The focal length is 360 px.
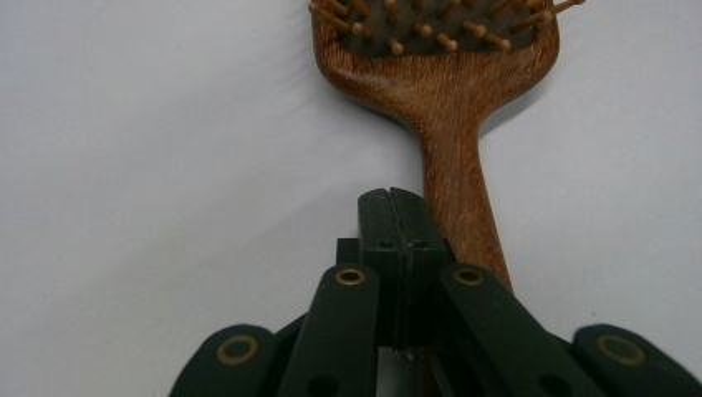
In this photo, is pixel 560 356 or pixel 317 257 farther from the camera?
pixel 317 257

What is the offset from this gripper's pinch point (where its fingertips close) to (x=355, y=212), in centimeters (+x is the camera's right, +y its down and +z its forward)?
(-0.8, -0.3, 0.4)

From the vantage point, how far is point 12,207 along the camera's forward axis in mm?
123

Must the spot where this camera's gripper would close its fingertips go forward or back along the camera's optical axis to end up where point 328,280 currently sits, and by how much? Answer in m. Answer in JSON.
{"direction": "back", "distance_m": 0.045}

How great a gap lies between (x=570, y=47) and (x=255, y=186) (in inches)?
4.99

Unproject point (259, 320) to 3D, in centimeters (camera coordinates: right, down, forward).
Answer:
(-2.8, 3.7, 10.9)

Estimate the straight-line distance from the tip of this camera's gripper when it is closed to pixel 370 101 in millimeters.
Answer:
39

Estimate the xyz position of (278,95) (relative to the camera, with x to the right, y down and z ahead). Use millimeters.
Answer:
(-27, -38, 133)

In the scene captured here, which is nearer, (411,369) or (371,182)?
(411,369)

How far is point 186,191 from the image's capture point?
0.403ft

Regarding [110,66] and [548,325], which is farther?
[110,66]

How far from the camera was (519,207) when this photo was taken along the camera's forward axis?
11.6 centimetres

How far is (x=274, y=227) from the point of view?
0.385 ft

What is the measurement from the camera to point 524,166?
4.73 inches

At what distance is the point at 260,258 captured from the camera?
114 mm

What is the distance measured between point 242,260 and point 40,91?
0.107 metres

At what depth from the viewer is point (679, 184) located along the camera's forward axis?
0.116m

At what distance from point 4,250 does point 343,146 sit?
0.388 feet

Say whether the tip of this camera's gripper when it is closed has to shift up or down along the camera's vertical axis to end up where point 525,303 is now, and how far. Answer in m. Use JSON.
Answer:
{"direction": "down", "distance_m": 0.024}

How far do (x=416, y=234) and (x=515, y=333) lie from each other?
0.027 m

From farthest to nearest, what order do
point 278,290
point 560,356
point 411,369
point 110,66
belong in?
point 110,66, point 278,290, point 411,369, point 560,356

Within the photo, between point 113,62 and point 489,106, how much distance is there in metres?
0.142

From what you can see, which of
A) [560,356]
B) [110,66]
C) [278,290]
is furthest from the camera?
[110,66]

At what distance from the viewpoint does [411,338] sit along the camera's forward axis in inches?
3.00

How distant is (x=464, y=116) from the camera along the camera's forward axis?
0.111m

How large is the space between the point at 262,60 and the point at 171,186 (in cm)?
5.8

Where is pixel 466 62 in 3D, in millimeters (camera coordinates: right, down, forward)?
(35, -42, 111)
